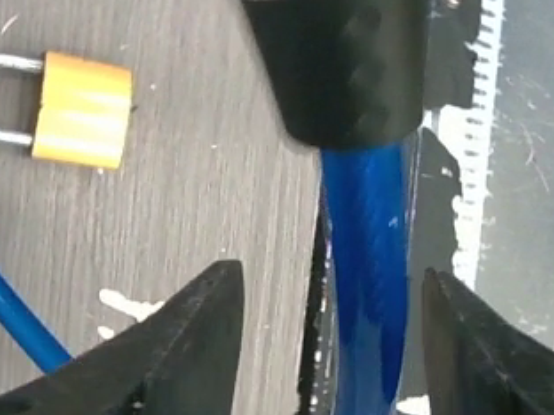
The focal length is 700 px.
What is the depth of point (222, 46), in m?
0.367
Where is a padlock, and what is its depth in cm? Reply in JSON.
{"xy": [84, 96], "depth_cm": 30.9}
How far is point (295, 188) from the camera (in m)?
0.399
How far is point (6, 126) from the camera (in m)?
0.309
